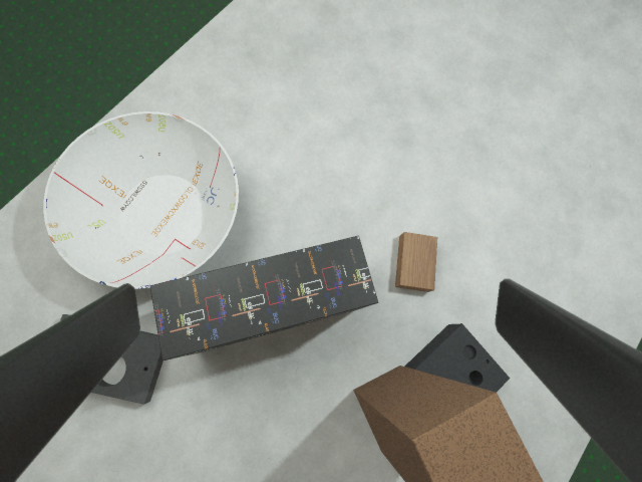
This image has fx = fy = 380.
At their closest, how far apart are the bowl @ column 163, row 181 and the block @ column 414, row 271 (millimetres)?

213

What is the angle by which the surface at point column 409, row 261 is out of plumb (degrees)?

90

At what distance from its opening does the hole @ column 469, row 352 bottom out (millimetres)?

6

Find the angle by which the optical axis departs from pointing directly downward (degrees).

15

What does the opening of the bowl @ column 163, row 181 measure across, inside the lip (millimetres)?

204

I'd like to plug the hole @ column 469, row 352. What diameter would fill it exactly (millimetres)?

16

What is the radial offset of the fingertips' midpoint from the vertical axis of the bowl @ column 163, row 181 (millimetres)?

224

